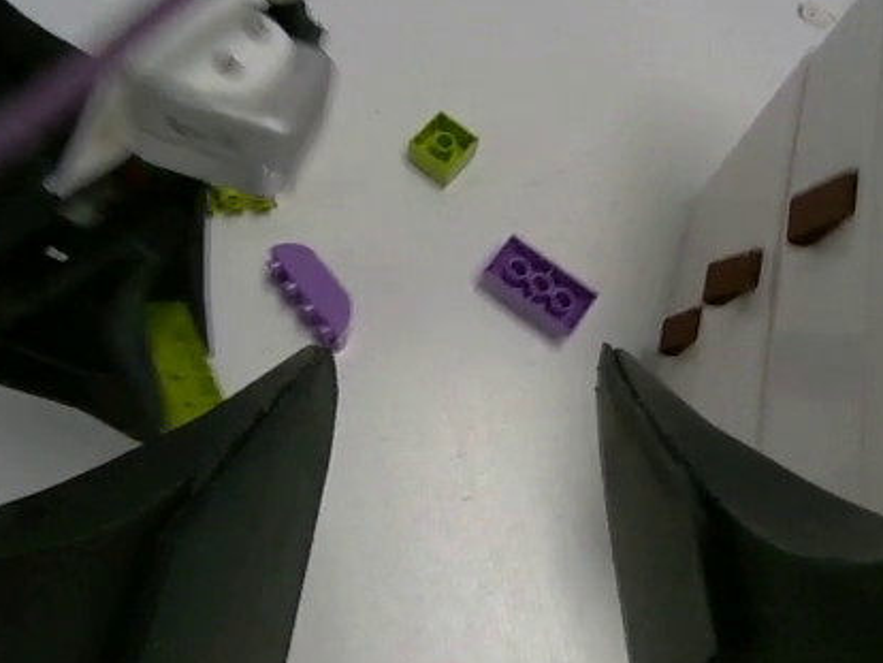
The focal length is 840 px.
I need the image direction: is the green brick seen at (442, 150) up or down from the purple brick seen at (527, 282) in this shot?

up

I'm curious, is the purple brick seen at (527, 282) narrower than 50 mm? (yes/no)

yes

